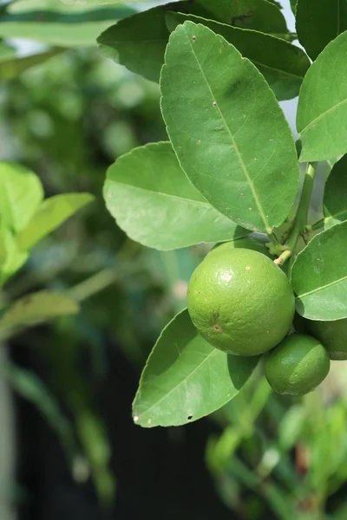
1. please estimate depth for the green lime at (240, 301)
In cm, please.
around 37.0 centimeters
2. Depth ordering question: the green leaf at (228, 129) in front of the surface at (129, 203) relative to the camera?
yes
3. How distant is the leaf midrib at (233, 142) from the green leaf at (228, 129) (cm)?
around 0.6 centimeters
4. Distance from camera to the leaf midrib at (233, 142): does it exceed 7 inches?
yes
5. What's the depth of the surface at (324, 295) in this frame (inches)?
around 14.7 inches
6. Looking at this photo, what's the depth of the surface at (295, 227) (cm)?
around 41.0 centimeters
